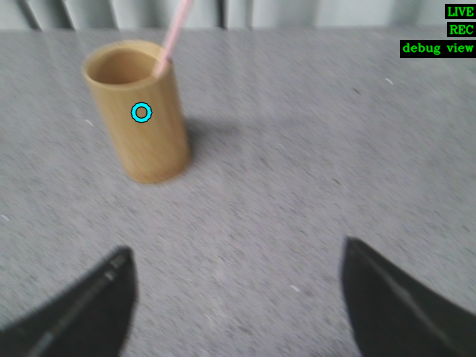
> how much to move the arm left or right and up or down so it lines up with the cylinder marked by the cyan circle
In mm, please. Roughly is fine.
89 millimetres to the left / 3 millimetres up
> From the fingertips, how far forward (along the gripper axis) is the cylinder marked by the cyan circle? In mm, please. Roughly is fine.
229 millimetres
